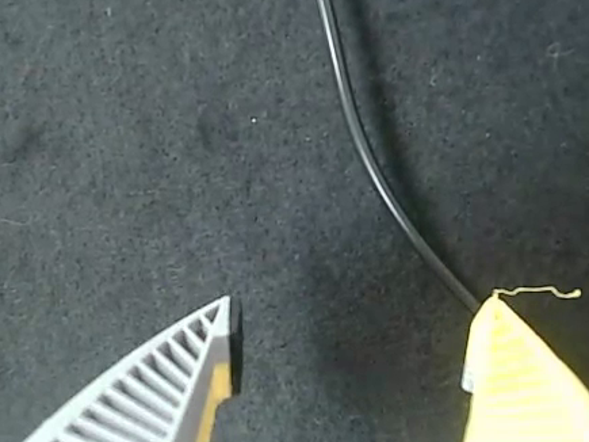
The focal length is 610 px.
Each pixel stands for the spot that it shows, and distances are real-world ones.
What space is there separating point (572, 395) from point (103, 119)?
5.03 inches

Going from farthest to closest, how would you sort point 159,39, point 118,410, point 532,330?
point 159,39, point 532,330, point 118,410

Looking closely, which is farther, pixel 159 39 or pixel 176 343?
pixel 159 39

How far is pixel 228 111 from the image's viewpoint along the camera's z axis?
6.09 inches

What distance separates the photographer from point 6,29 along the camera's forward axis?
6.88 inches

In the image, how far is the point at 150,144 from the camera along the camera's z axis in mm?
160

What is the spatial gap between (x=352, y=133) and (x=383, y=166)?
0.035 ft

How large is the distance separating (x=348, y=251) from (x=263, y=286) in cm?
2.3

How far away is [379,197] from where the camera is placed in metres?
0.144

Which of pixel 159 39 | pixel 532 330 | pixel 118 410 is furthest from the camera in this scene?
pixel 159 39

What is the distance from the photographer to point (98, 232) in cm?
16.3

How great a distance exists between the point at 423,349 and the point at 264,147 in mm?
60

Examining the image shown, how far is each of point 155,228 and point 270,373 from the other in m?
0.047

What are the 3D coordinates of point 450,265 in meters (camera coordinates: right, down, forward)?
(0.035, 0.010, 0.139)

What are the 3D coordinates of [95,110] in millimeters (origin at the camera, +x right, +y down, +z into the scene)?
(-54, -30, 165)

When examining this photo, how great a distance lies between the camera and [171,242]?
0.157 metres

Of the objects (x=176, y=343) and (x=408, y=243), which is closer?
(x=176, y=343)

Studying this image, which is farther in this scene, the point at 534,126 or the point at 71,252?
the point at 71,252

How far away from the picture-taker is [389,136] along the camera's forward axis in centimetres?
14.4

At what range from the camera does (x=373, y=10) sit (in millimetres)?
147

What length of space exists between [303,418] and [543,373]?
0.203 ft

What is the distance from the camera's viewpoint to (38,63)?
0.171 metres

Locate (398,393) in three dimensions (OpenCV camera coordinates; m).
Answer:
(0.023, 0.039, 0.140)
